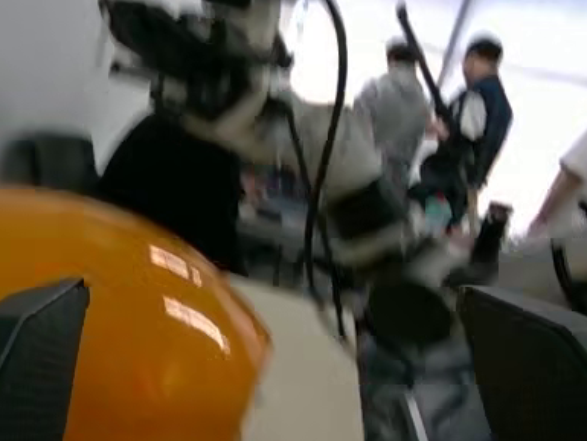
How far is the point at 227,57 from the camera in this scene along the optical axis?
0.363 meters

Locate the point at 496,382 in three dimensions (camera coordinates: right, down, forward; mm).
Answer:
(31, 25, 94)

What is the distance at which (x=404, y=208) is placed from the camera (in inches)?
17.15

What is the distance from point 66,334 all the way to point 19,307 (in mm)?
13

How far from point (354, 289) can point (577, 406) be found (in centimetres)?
36.0

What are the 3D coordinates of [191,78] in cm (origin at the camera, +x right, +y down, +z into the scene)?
(-6.1, -8.4, 36.1)

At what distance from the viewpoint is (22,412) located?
0.068 metres

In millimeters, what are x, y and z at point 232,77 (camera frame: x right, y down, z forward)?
(-38, -86, 369)

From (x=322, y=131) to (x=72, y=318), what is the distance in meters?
0.331

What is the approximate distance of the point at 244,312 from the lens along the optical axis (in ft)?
0.612

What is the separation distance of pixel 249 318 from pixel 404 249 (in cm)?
24.6

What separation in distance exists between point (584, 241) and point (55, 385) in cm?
38.2

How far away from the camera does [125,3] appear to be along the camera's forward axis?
333mm

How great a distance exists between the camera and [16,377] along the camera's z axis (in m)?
0.067

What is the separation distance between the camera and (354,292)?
434 mm

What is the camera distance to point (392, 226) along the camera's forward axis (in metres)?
0.423

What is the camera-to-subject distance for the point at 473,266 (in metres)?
0.406
